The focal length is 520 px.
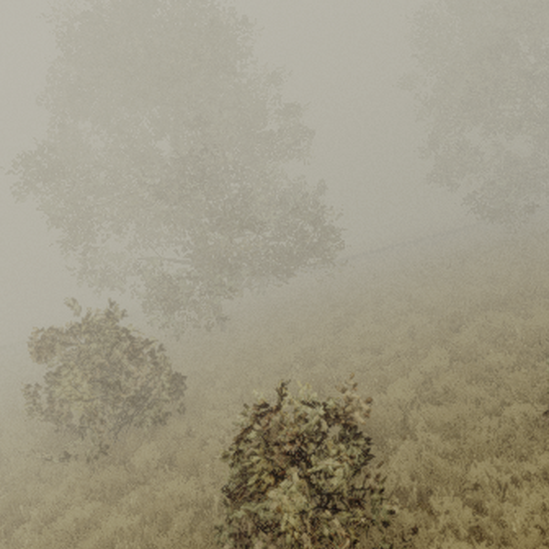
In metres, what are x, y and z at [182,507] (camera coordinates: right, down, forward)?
(-1.45, 3.41, 8.45)

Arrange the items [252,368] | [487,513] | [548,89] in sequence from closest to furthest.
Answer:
[487,513]
[252,368]
[548,89]

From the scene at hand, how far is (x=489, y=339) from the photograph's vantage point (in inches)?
556

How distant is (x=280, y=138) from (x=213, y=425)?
722 inches

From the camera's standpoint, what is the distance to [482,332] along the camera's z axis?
14081 mm

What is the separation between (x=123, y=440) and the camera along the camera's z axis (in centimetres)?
1350

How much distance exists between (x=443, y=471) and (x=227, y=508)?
9.64ft

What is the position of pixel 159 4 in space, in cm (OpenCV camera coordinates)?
(-493, -1159, 2046)

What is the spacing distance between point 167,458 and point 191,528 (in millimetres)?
3149

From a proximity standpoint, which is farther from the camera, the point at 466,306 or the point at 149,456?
the point at 466,306

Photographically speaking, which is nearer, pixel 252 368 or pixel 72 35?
pixel 252 368

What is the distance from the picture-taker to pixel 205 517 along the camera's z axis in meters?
9.18

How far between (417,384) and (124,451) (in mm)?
6379

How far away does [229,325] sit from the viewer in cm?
2760

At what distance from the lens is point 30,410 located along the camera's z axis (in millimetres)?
12141

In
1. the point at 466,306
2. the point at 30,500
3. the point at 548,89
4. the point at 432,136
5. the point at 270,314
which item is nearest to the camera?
the point at 30,500

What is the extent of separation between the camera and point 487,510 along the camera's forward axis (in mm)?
7373

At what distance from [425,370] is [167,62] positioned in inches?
647

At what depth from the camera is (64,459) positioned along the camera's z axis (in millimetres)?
12950

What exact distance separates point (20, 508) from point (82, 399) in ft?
7.12

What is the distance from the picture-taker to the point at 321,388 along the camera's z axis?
43.3 ft

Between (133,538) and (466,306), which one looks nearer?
(133,538)
